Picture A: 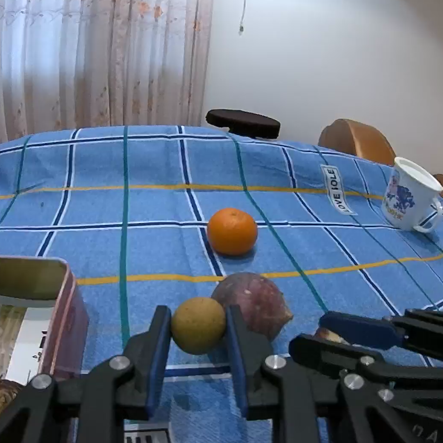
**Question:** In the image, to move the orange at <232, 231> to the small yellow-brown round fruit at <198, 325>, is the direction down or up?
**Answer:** Down

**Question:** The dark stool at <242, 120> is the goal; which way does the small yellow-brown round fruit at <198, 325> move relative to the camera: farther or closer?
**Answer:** Farther

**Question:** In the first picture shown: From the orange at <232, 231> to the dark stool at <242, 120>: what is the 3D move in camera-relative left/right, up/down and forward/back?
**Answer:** 31.4 centimetres to the right / 95.2 centimetres up / 157.7 centimetres forward

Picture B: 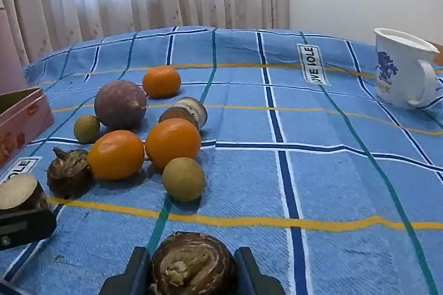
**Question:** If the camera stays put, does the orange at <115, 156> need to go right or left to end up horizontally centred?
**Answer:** Right

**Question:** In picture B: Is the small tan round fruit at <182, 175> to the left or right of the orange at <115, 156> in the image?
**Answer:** Right

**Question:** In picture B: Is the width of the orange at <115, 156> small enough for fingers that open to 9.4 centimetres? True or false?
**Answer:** True

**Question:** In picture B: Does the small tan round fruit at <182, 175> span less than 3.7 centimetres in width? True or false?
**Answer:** True

